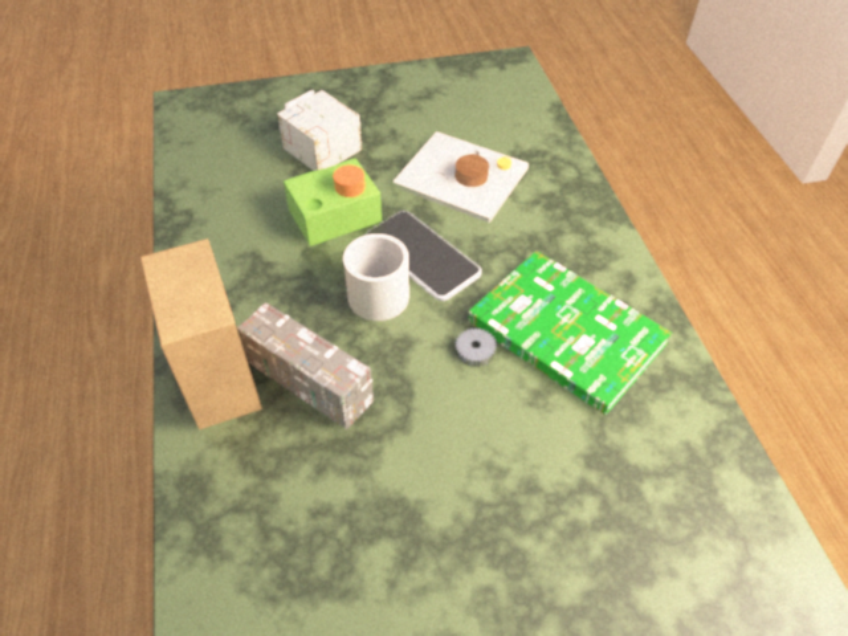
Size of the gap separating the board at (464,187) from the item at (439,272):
0.04 meters
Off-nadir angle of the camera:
39 deg
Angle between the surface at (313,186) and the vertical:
90 deg
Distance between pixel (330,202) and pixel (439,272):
0.17 meters
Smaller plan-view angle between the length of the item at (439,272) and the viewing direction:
43 deg
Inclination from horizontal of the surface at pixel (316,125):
0 deg
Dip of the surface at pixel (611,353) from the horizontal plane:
0 deg
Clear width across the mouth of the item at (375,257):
0.07 meters
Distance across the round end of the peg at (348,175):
0.04 meters
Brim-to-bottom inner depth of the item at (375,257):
0.07 meters
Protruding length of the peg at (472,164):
0.02 meters
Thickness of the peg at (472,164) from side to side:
0.05 meters
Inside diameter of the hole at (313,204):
0.02 meters
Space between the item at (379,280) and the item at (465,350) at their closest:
0.08 meters
